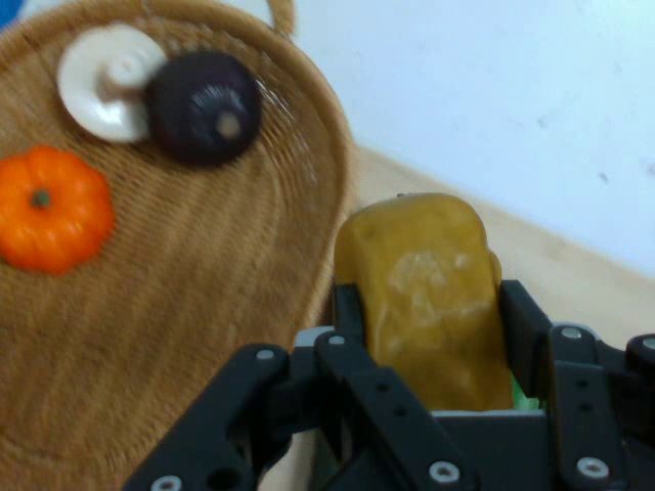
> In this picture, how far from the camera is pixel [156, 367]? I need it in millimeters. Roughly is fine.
409
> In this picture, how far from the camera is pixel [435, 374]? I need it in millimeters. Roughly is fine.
175
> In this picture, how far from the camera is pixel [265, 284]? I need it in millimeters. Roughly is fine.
429
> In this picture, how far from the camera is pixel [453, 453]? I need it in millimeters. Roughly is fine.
96
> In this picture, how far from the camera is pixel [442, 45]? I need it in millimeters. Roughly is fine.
537
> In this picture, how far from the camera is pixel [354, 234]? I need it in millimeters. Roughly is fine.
194
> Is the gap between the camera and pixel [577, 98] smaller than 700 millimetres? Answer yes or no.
yes
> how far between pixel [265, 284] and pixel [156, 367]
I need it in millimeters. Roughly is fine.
90
